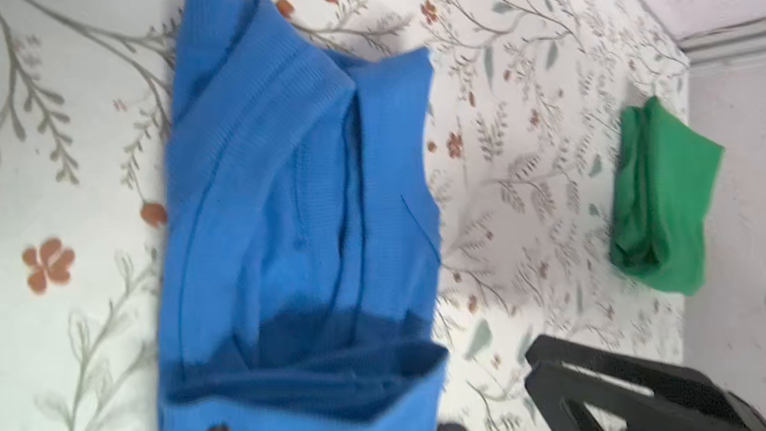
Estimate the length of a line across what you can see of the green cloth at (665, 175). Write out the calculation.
Actual size: about 15.9 cm
Opposite edges: (649, 286), (675, 116)
Apparent size = sqrt((675 - 649)^2 + (286 - 116)^2) = 172 px
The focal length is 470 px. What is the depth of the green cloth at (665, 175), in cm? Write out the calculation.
Depth = focal length * actual size / apparent size = 470 * 15.9 / 172 = 43.4 cm
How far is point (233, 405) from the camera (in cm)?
17.3
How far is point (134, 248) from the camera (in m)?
0.176
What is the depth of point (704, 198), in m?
0.483
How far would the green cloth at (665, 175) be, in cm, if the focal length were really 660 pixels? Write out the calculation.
Depth = focal length * actual size / apparent size = 660 * 15.9 / 172 = 61.0 cm
